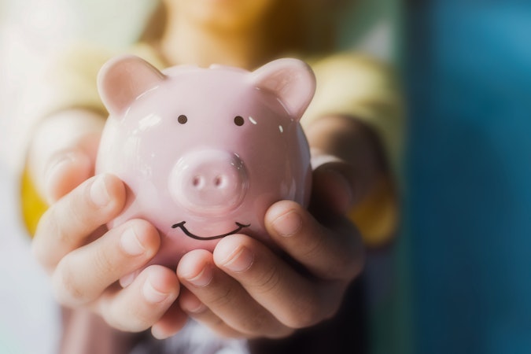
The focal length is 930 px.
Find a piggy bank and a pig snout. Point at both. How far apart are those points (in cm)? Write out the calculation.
Piggy bank: pixel (204, 147), depth ≈ 42.4 cm
Pig snout: pixel (208, 181), depth ≈ 41.9 cm
Offset in the image plane ≈ 1.6 cm
Depth offset = 42.4 − 41.9 = 0.5 cm
Total distance = √(offset in the image plane² + depth offset²) = √(1.6² + 0.5²) = 1.7 cm
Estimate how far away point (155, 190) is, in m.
0.431
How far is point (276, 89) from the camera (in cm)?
45.3
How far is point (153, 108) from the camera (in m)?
0.435
